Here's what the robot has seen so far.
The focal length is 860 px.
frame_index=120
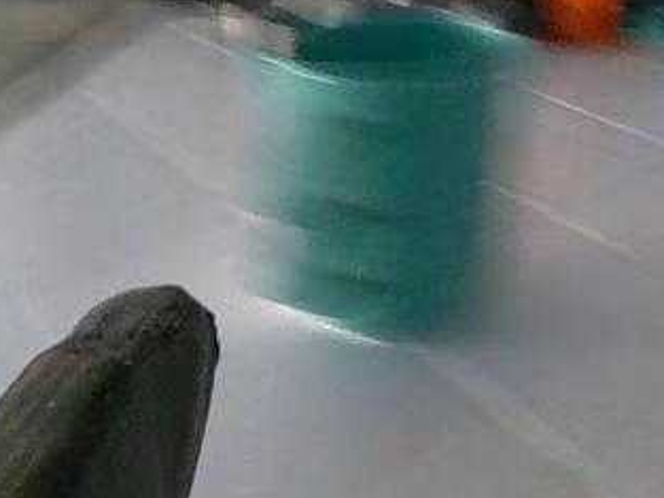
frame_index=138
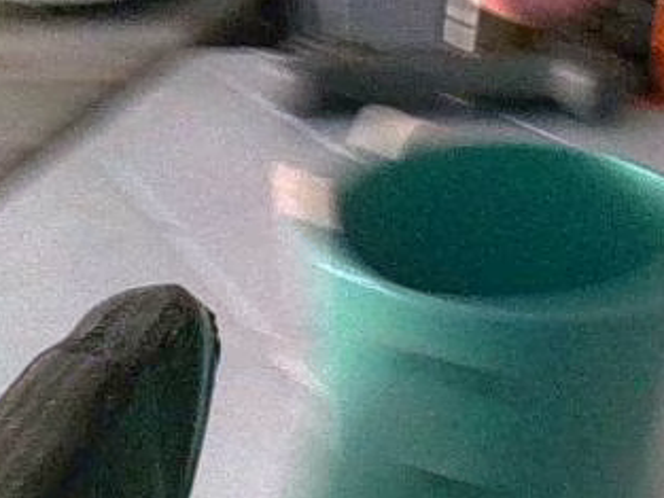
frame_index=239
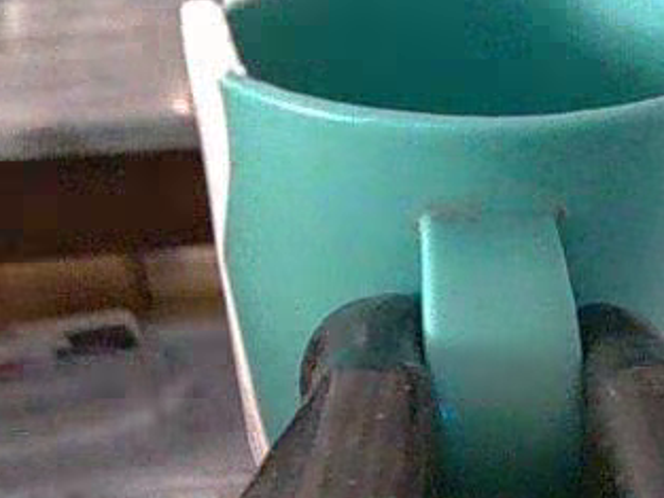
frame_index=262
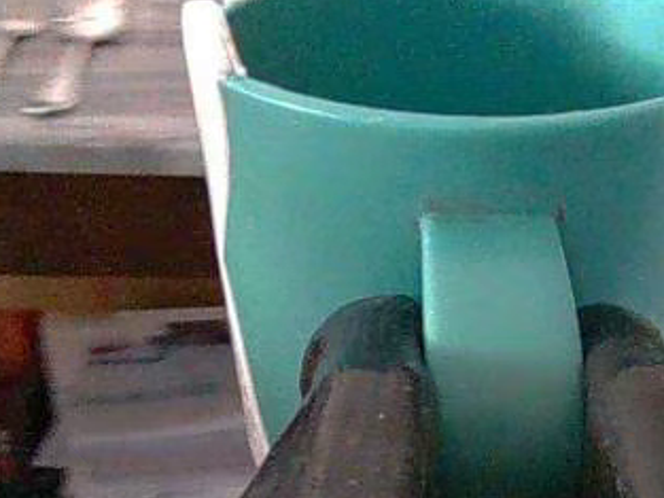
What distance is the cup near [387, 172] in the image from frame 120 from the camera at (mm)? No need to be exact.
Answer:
243 millimetres
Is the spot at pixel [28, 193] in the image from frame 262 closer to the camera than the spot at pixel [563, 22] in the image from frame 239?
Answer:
nope
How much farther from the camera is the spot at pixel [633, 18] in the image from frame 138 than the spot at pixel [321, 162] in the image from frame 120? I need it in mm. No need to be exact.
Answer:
247 millimetres
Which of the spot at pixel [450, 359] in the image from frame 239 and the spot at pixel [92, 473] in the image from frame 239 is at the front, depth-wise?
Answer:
the spot at pixel [450, 359] in the image from frame 239
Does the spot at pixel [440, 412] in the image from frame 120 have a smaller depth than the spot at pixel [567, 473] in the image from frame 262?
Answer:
nope
